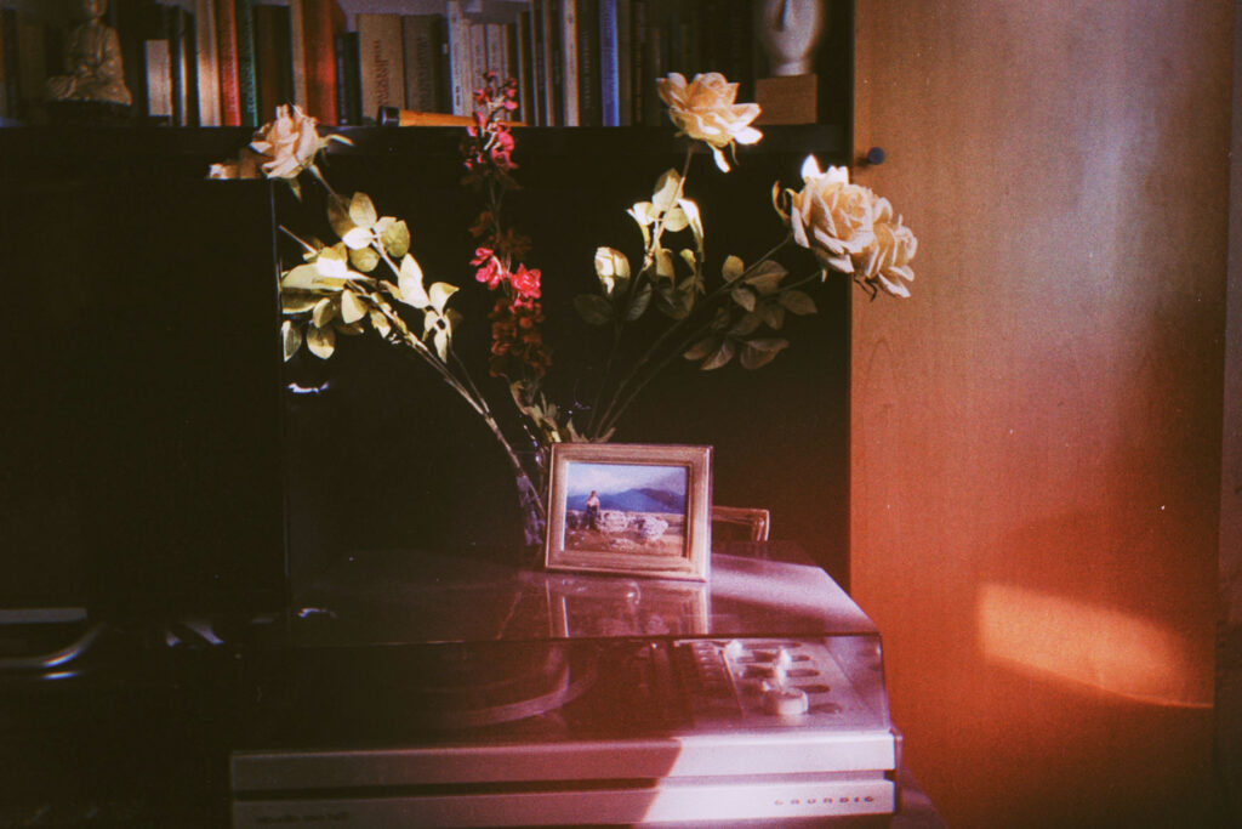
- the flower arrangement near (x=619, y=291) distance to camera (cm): 93
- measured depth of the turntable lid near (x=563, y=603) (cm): 82
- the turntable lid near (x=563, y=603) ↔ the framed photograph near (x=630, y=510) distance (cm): 12
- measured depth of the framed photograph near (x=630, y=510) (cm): 88
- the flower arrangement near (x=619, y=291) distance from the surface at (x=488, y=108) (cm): 22
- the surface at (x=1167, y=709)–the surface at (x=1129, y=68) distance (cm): 69
